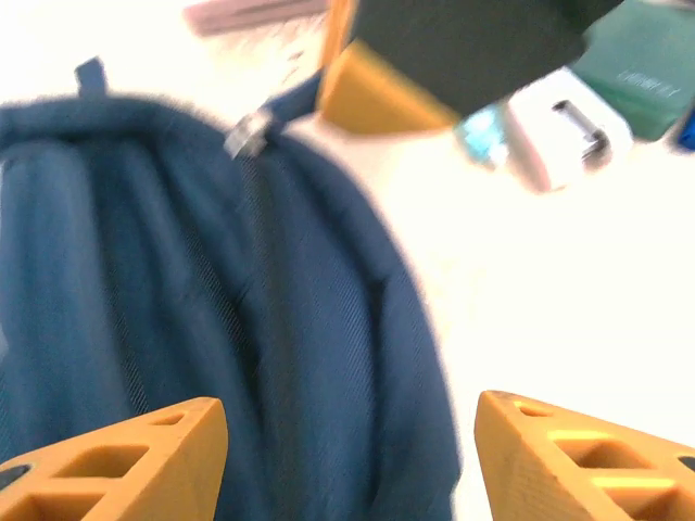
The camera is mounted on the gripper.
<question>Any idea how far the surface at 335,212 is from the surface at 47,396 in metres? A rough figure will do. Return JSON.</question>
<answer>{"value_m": 0.11}</answer>
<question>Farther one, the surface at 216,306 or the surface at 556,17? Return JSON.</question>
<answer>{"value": "surface at 216,306"}</answer>
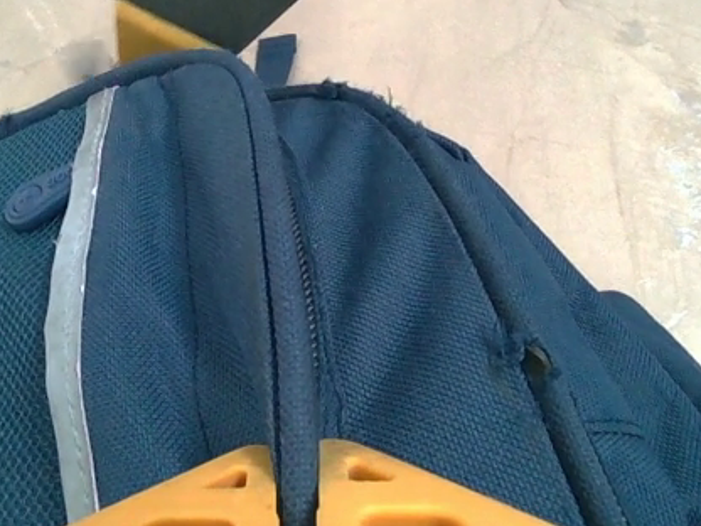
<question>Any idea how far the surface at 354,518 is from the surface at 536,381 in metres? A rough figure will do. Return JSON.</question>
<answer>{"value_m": 0.06}</answer>
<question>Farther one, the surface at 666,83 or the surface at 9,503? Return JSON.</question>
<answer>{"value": "surface at 666,83"}</answer>
